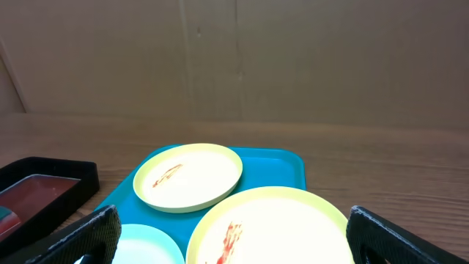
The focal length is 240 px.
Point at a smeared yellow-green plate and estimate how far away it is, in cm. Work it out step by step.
Position in the image: (186, 179)
Edges: (135, 191), (241, 164)
Apparent span = sqrt((241 - 135)^2 + (191 - 164)^2) = 109 px
Actual span: about 18.3 cm
Depth = focal length * actual span / apparent span = 240 * 18.3 / 109 = 40.3 cm
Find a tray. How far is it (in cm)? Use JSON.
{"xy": [272, 166], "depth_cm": 44.3}
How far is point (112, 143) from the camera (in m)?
0.586
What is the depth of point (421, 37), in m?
0.477
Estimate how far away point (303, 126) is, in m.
0.595
